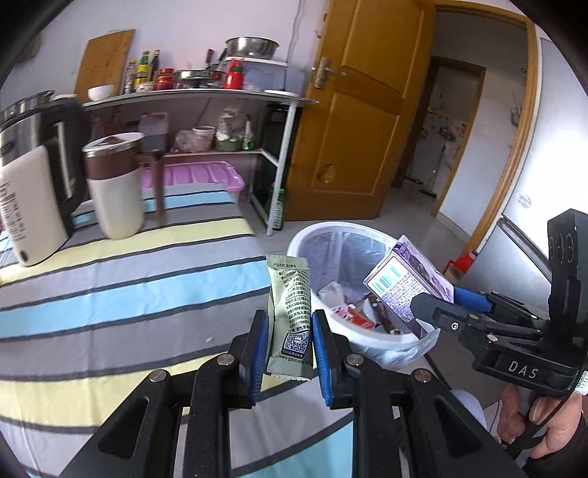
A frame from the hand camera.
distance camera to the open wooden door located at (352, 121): 107.1 centimeters
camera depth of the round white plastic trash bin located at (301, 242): 32.2 centimeters
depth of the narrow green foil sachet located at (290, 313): 12.1 centimeters
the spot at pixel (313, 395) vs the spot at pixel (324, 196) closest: The spot at pixel (313, 395)
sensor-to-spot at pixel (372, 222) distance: 165.7 centimeters
